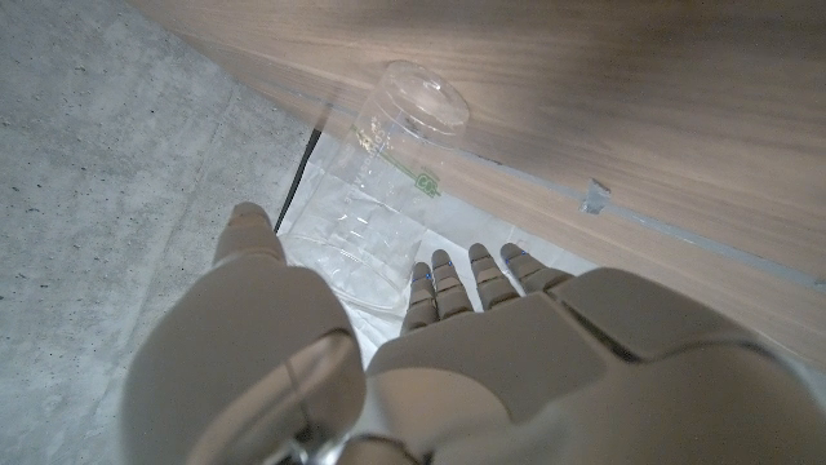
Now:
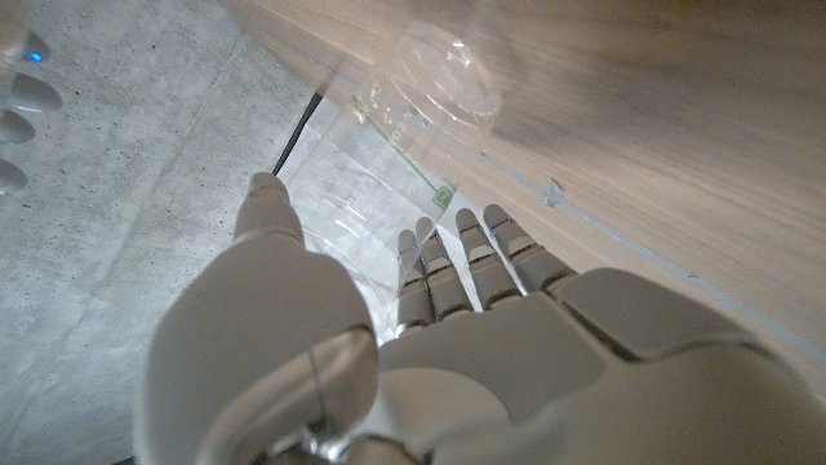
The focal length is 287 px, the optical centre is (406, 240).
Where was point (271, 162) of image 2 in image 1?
[278, 204]
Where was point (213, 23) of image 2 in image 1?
[207, 80]
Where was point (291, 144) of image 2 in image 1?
[295, 183]
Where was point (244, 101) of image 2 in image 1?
[245, 149]
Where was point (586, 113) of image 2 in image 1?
[661, 80]
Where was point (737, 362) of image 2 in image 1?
on the gripper
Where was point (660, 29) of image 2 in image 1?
out of view
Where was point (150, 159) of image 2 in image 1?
[159, 221]
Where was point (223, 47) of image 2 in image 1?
[219, 100]
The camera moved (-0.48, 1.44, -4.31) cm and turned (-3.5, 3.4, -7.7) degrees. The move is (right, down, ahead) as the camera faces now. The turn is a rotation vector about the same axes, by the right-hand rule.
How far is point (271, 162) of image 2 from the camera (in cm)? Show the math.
Same point in image 1: (278, 204)
Lens distortion: small
Corrected for the turn = (278, 204) rotated by (3.5, -3.4, 7.7) degrees = (263, 166)
Parallax in x = 263 - 271 = -8 px, too small to triangulate
Estimated depth ≈ 94.1 cm
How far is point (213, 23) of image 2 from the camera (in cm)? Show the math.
Same point in image 1: (207, 80)
Lens distortion: small, but non-square pixels can throw off triangulation
Estimated depth ≈ 66.5 cm
